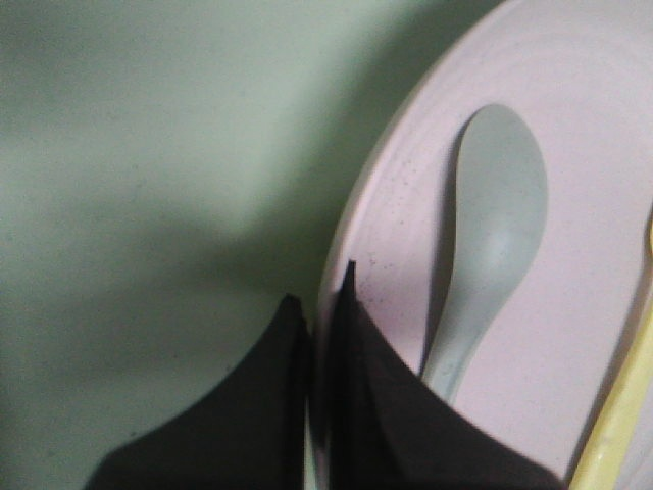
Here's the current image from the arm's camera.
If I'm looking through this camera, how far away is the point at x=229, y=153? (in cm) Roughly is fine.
About 14cm from the camera.
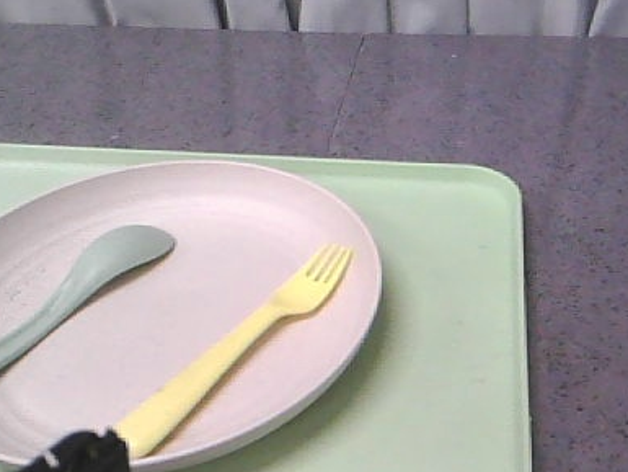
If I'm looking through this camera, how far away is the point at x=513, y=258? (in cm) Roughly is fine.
About 44cm from the camera.
